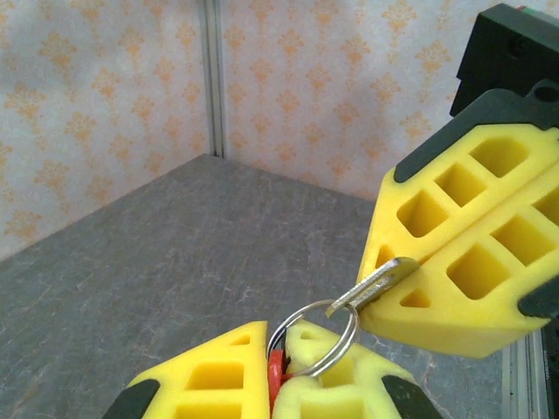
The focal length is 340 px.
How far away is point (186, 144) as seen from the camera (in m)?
0.85

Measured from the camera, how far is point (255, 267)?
1.794 feet

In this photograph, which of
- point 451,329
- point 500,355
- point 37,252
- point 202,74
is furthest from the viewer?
point 202,74

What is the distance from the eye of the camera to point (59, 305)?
470 millimetres

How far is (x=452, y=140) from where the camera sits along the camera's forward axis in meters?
0.09

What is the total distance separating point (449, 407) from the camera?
1.210 feet

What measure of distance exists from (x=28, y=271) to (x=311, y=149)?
0.60 m

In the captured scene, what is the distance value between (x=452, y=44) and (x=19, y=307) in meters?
0.78

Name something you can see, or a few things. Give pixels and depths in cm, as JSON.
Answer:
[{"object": "key", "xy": [376, 284], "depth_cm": 8.3}]

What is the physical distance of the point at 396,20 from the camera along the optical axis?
1.982 ft

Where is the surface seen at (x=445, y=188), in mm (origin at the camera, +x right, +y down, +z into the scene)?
(47, -6, 94)

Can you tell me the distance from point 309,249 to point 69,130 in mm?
463

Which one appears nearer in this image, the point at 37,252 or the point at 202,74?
the point at 37,252

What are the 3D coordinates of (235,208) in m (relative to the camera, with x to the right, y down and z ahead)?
(-0.080, -0.004, 0.691)

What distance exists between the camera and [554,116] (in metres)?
0.08

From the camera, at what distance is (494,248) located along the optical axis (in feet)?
0.26

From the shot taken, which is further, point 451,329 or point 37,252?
point 37,252
